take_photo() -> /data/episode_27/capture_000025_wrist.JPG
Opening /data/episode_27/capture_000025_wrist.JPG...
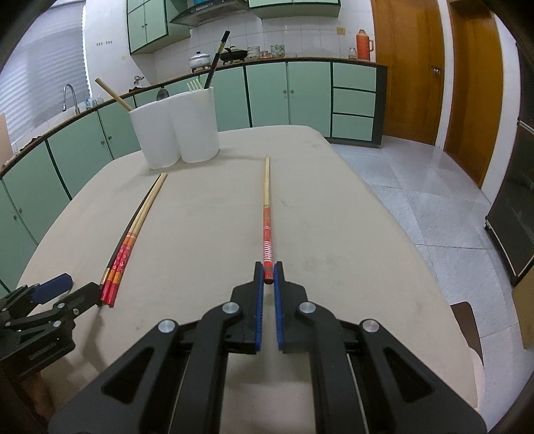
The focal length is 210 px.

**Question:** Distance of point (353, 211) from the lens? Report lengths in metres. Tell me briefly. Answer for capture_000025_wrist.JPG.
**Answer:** Point (353, 211) sits 0.198 m from the camera.

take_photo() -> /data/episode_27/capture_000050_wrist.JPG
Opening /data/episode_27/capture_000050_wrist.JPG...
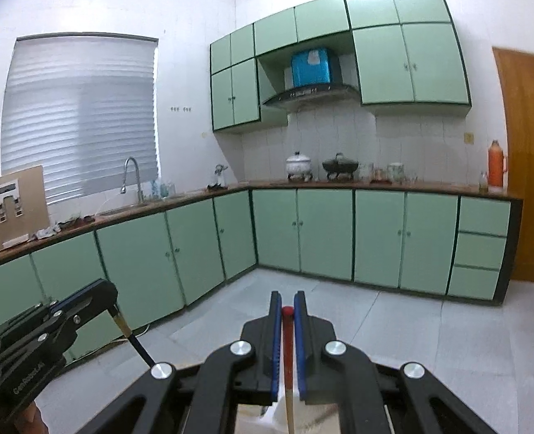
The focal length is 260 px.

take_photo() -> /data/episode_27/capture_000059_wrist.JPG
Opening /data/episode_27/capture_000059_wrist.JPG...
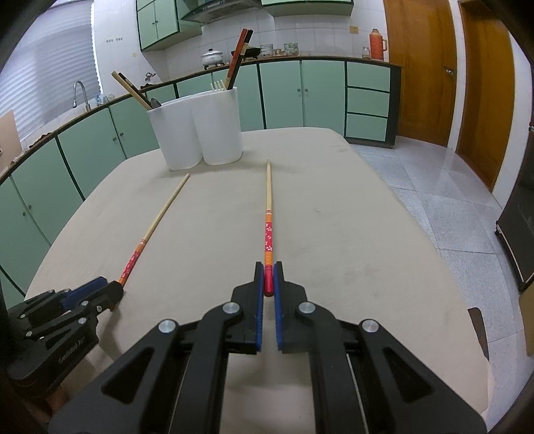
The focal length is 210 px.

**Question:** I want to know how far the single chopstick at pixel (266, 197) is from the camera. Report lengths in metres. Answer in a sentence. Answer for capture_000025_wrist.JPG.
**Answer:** The depth of the single chopstick at pixel (266, 197) is 0.221 m.

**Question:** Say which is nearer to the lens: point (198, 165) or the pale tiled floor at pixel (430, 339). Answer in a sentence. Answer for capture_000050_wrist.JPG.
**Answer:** Of the two, point (198, 165) and the pale tiled floor at pixel (430, 339), the one nearest the camera is the pale tiled floor at pixel (430, 339).

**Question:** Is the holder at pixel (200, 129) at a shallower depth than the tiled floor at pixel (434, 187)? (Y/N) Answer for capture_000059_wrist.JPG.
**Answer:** Y.

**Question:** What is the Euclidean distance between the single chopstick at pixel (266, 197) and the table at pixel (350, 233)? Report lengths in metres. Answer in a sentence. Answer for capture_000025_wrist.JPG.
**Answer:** The Euclidean distance from the single chopstick at pixel (266, 197) to the table at pixel (350, 233) measures 0.097 m.

